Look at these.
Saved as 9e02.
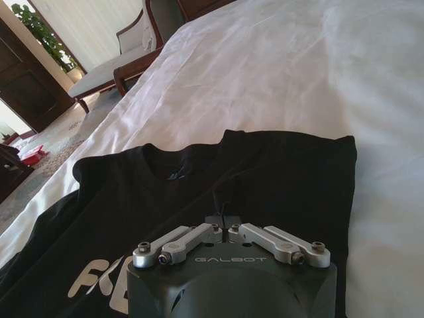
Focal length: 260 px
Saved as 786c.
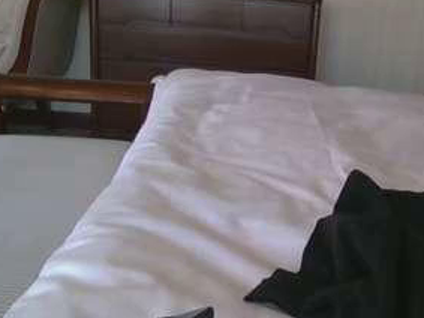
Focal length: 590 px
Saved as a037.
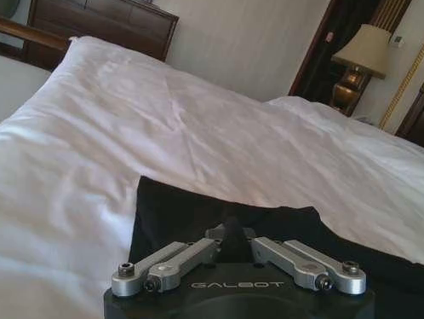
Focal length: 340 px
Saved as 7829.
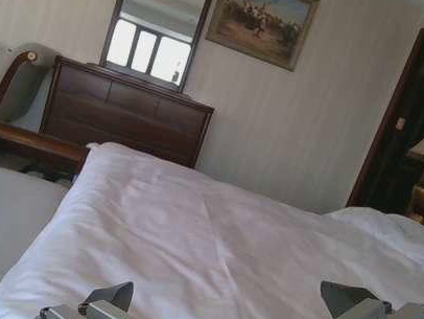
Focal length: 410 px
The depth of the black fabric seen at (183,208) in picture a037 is 39.5 centimetres.
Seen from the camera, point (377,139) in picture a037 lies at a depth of 136.5 centimetres.
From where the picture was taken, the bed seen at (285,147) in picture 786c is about 89.0 centimetres away.
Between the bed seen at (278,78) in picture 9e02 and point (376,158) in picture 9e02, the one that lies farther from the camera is the bed seen at (278,78) in picture 9e02.
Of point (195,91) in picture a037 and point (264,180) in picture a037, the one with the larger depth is point (195,91) in picture a037.
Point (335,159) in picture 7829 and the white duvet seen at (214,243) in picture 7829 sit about 317.4 centimetres from each other.
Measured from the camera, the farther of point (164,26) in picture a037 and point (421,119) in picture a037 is point (164,26) in picture a037.
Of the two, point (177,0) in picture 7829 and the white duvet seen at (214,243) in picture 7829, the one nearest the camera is the white duvet seen at (214,243) in picture 7829.
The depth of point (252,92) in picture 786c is 135.9 centimetres.
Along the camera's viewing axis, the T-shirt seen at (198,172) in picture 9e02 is 35.6 centimetres out.
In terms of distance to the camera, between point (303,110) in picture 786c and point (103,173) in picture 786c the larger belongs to point (103,173) in picture 786c.
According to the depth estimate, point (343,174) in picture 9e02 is 25.9 centimetres from the camera.
